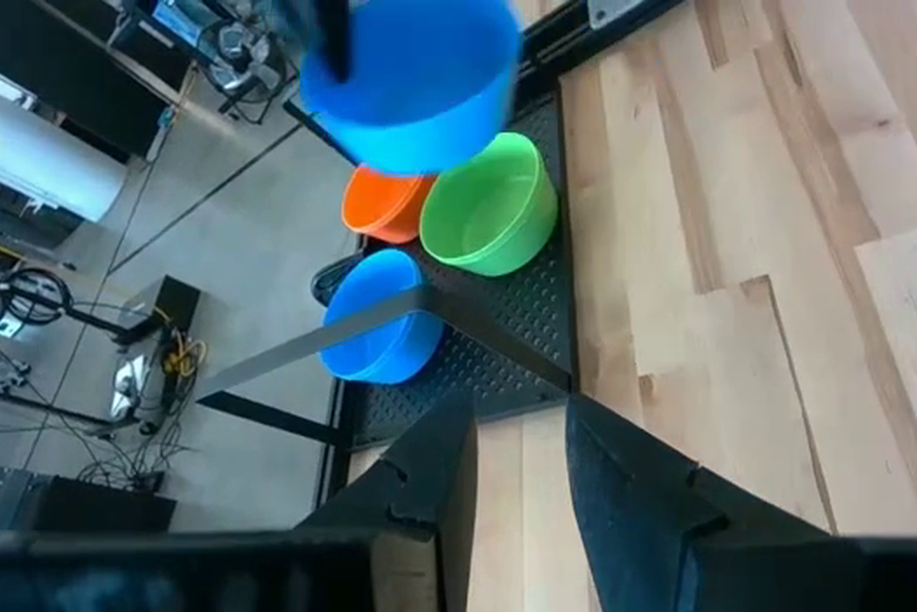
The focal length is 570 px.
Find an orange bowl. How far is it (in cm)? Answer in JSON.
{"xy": [384, 199], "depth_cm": 58.4}
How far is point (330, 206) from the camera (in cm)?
269.4
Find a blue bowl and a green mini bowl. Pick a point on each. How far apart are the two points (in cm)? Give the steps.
Blue bowl: at (407, 46), depth ≈ 32.5 cm
Green mini bowl: at (489, 215), depth ≈ 50.0 cm
Offset in the image plane ≈ 8.4 cm
Depth offset = 50.0 − 32.5 = 17.5 cm
Total distance = √(offset in the image plane² + depth offset²) = √(8.4² + 17.5²) = 19.4 cm
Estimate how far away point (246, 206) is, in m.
3.393
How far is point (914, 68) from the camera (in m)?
0.326
